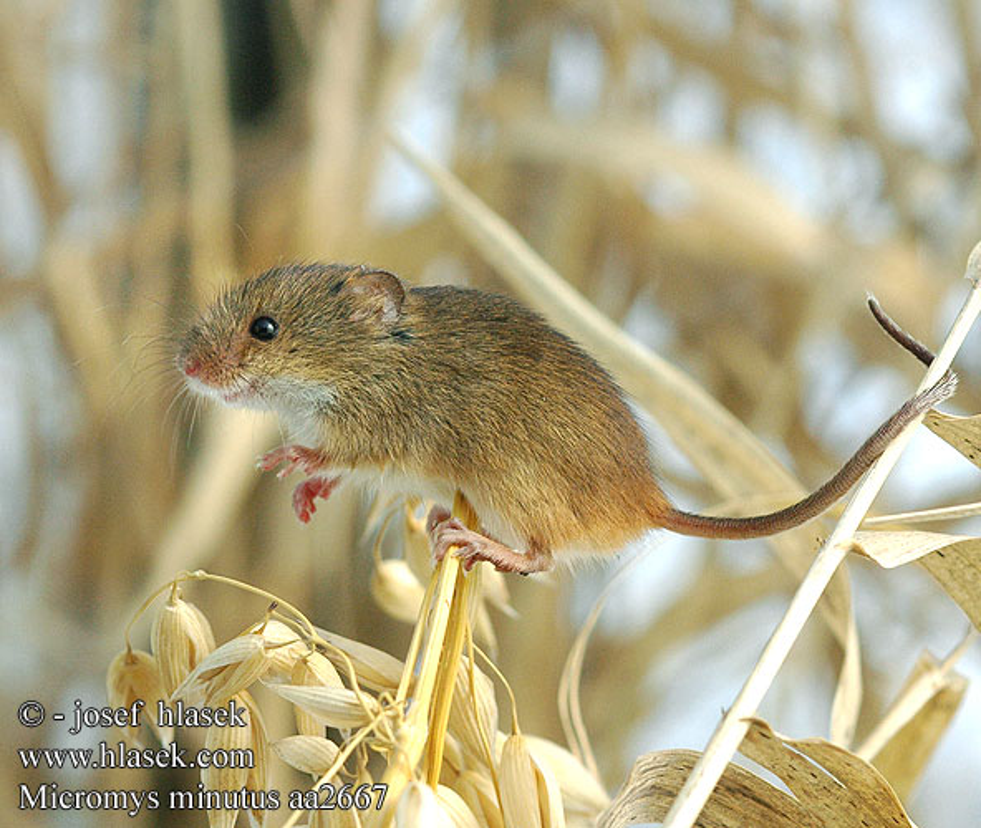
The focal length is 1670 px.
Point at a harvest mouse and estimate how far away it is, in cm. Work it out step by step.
Pixel: (463, 409)
Edge pixels: (191, 336), (821, 509)
Span in the image = √((821 - 191)² + (509 - 336)²) = 653 px
True span ≈ 8.2 cm
Distance = focal length · true span / span in the image = 1670 · 8.2 / 653 = 21.0 cm
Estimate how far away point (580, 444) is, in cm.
20.2
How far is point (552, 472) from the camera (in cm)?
20.0
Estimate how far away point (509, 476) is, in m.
0.198
